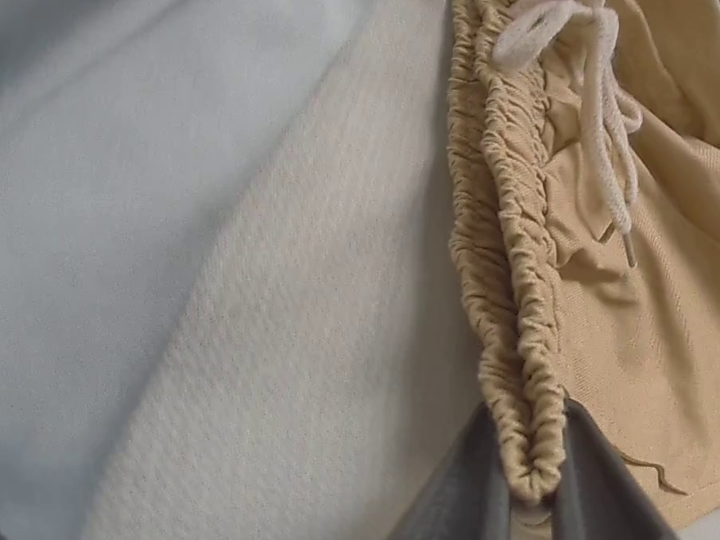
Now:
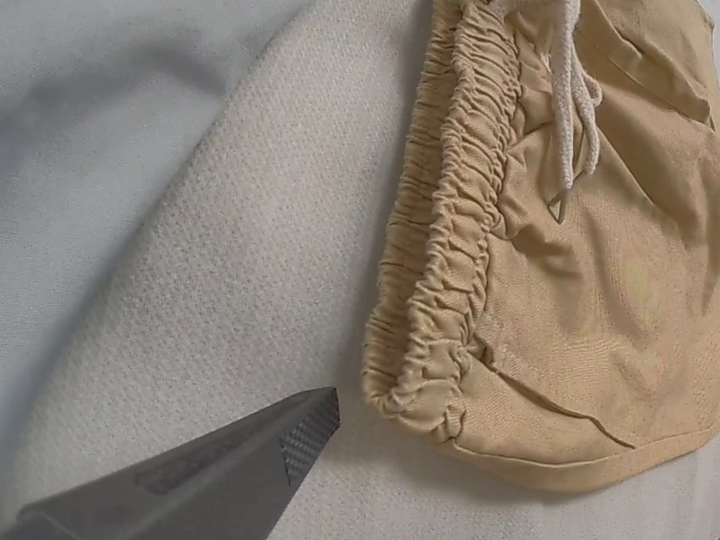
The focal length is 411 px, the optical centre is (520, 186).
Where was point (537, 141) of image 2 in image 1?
moved
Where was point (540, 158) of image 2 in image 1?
moved
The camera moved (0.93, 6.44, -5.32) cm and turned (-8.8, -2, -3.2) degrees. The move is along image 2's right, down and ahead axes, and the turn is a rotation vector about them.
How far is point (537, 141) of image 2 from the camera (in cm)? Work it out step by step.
In image 1: it moved, so can't triangulate
Depth by eye: about 15.2 cm
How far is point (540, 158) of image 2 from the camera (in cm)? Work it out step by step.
In image 1: it moved, so can't triangulate
Depth by eye: about 15.5 cm
